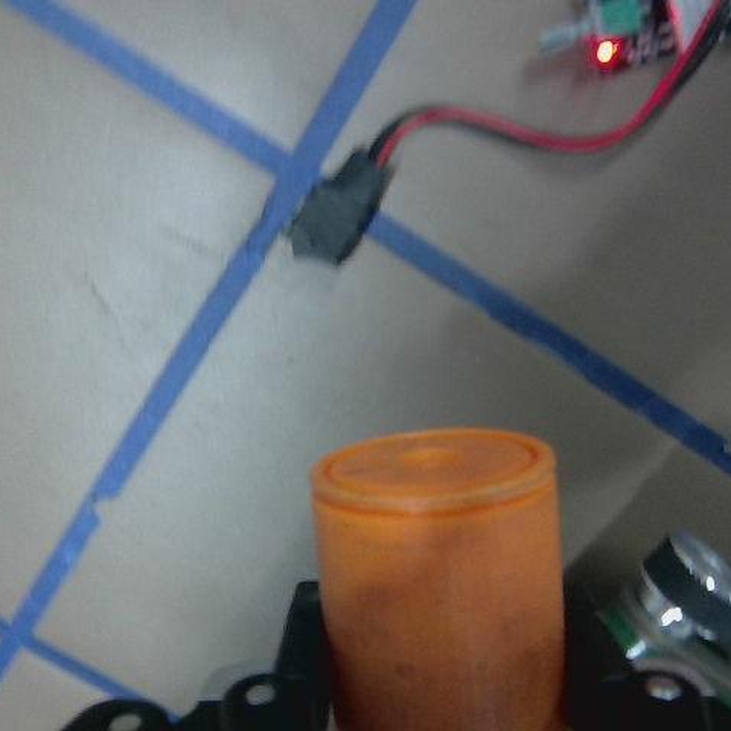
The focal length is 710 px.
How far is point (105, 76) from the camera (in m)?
0.23
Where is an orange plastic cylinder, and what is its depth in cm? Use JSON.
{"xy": [437, 521], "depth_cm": 11.7}
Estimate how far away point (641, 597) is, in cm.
20.1
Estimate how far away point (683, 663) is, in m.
0.20
